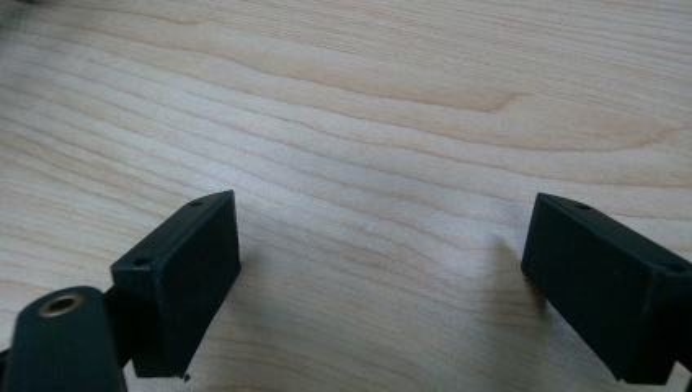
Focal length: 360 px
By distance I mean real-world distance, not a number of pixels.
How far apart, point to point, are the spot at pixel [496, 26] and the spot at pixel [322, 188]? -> About 10 cm apart.
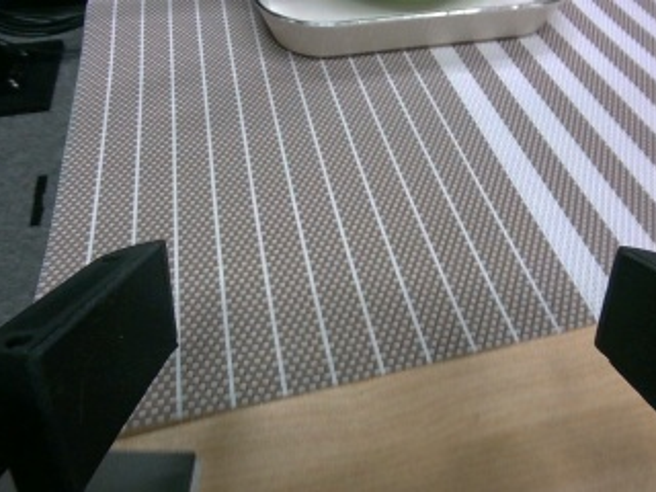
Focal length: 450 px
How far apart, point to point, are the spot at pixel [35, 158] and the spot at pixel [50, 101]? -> About 20 cm apart.
